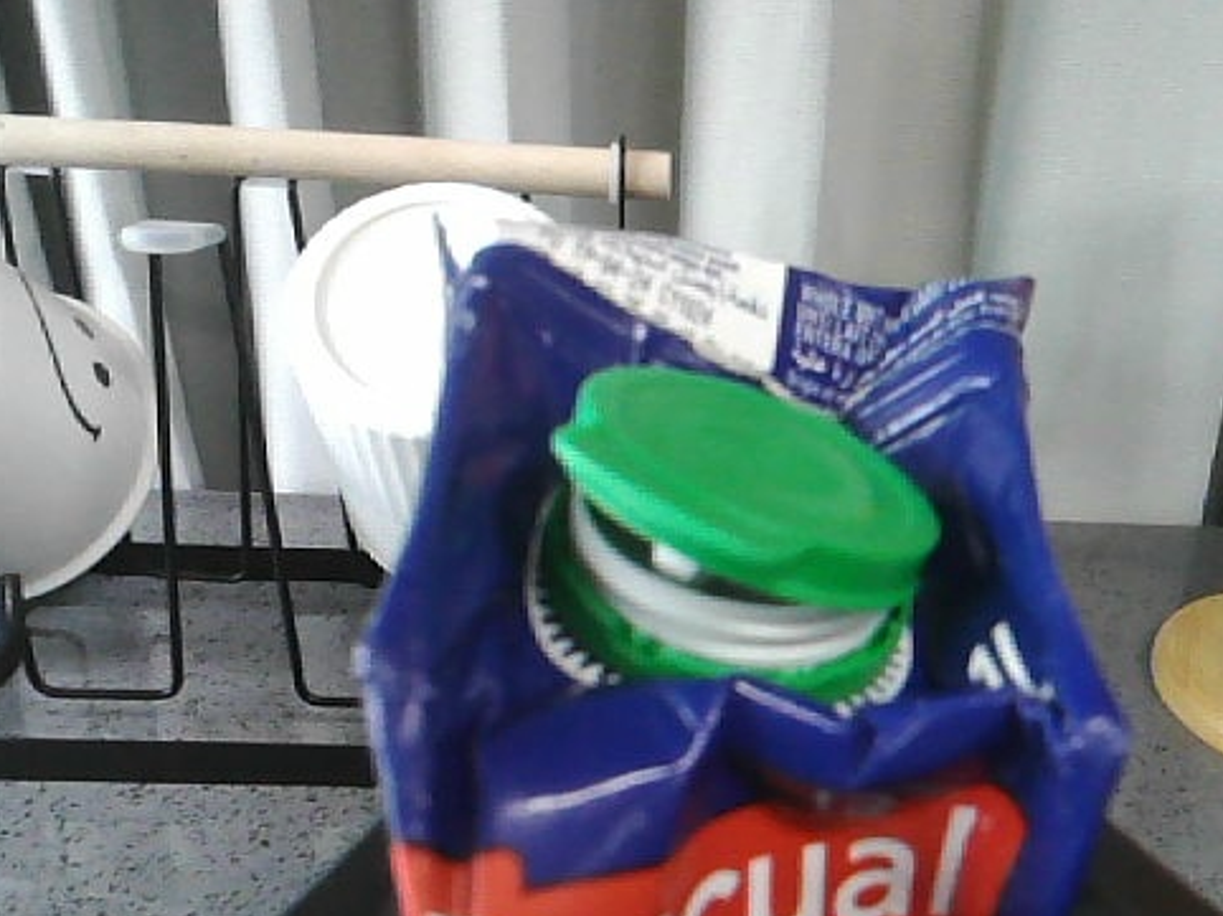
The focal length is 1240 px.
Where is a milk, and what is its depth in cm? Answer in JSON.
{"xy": [729, 820], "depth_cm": 7.5}
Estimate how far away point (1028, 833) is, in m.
0.081
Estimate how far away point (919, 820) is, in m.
0.081
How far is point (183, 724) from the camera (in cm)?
38.9
